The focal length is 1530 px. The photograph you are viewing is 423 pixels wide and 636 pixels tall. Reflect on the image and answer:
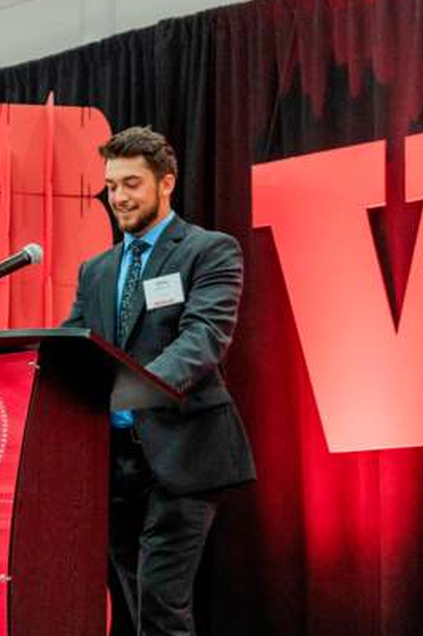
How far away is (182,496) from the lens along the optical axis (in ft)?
9.55

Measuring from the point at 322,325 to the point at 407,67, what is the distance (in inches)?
32.4

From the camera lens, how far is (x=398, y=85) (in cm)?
471

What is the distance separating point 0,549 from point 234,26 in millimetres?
3089

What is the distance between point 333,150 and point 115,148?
1.91 m

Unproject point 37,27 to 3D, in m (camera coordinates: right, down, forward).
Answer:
(-0.68, -1.13, 5.96)

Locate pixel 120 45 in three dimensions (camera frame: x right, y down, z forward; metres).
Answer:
(-0.32, -0.96, 5.40)

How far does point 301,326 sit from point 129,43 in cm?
130

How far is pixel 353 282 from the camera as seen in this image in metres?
4.67

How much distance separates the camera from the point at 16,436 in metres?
2.38

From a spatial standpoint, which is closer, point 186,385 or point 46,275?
point 186,385

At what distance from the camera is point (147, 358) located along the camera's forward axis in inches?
118

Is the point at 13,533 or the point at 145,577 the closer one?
the point at 13,533

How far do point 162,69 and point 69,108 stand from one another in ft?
1.98

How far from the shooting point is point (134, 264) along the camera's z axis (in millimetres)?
3064

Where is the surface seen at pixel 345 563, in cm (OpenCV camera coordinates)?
(40, 73, 457)

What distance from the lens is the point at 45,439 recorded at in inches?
96.1

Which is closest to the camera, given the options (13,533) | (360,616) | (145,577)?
(13,533)

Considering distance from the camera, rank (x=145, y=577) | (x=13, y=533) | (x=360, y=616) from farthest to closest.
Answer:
(x=360, y=616), (x=145, y=577), (x=13, y=533)

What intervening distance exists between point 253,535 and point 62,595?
2.32 metres

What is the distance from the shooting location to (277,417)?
4.76m

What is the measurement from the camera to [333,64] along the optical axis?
489 cm
